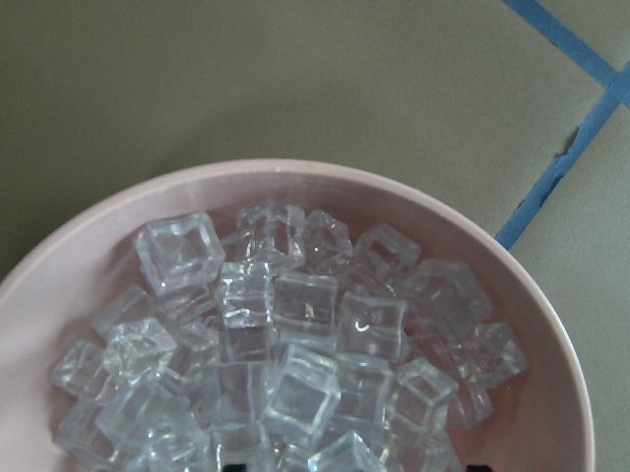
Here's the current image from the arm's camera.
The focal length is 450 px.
Taking the pink bowl at (538, 430) as reference, the ice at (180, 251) appears on the left side in the photo.
Looking at the image, the pink bowl at (538, 430) is positioned relative to the ice in this vertical direction: down.
